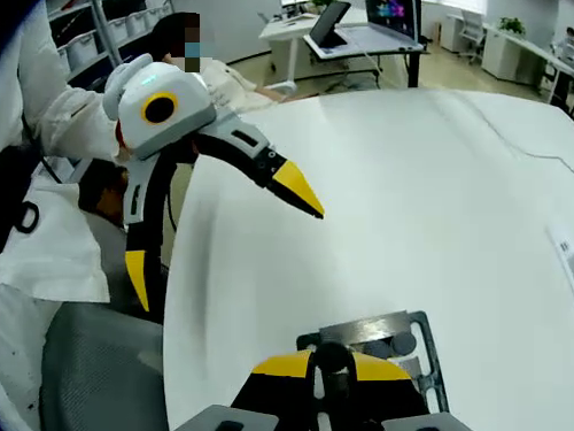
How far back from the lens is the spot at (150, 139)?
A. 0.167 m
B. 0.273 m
A.
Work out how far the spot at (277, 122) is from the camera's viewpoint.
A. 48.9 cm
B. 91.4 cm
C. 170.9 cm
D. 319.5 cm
A.
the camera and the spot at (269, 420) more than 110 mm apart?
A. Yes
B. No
B.
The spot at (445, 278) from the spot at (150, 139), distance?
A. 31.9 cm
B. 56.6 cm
A.
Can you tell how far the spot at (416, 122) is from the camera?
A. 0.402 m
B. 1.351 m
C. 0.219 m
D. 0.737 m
A.
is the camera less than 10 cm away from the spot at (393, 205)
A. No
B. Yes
A.
